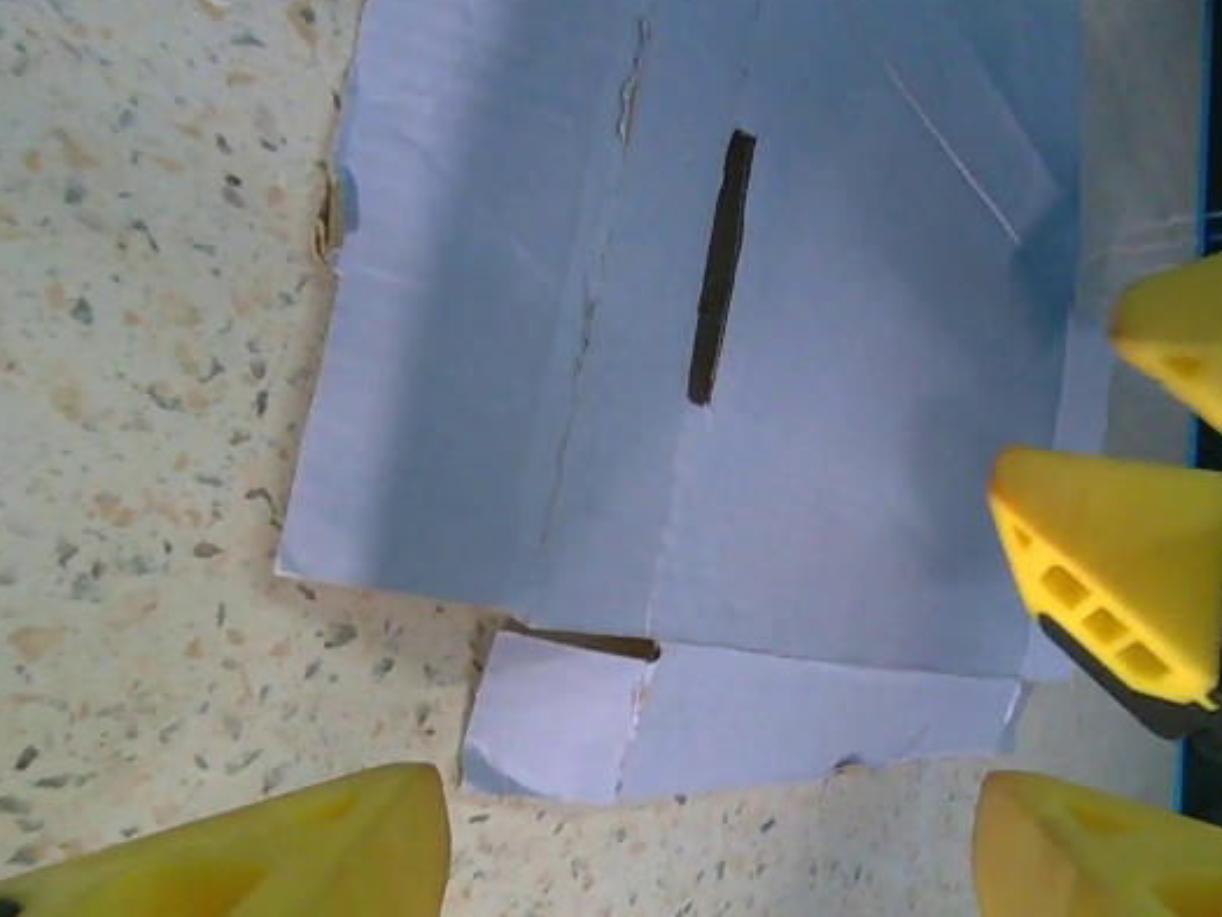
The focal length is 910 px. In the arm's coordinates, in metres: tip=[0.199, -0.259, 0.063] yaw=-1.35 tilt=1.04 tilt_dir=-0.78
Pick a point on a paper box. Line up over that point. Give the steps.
Paper box: at (705, 264)
Going straight down, the gripper lands at: (394, 737)
Offset right in the picture ≈ 0.062 m
Offset up in the picture ≈ 0.076 m
Picture right, in the arm's axes = (cos(yaw), sin(yaw)) = (cos(-1.35), sin(-1.35)) = (0.219, -0.976)
Picture up, in the arm's axes = (-sin(yaw), cos(yaw)) = (0.976, 0.219)
Move = offset right × picture right + offset up × picture up = 0.062 × (0.219, -0.976) + 0.076 × (0.976, 0.219) = (0.088, -0.044) m
New position = tip + move = (0.199, -0.259) + (0.088, -0.044) = (0.287, -0.303) m
Length of the move = √(0.088² + (-0.044)²) = 0.098 m
Lined up before moving (within 0.02 m)? 0.098 ≥ 0.02, so no
